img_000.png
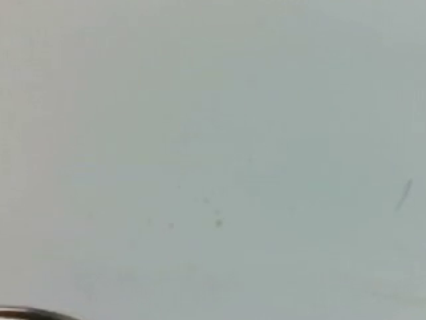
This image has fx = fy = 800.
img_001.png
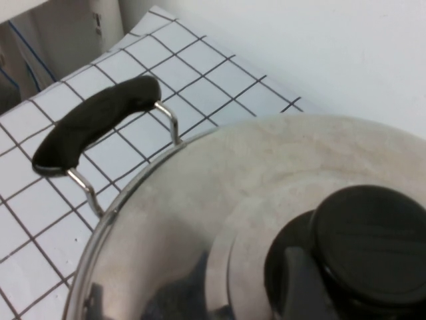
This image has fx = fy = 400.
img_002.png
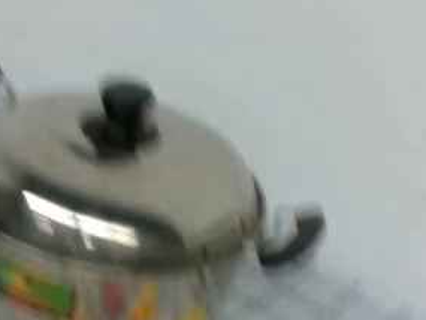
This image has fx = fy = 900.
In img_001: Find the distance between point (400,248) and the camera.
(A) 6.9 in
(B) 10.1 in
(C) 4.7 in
C
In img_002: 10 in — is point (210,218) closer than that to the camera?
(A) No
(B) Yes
A
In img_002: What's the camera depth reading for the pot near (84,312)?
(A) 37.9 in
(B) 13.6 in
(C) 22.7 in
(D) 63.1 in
C
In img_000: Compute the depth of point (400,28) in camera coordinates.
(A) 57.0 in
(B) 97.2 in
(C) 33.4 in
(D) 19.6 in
D
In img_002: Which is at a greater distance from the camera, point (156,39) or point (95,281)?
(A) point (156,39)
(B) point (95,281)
A
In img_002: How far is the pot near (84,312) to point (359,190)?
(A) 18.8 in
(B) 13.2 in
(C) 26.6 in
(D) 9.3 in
B
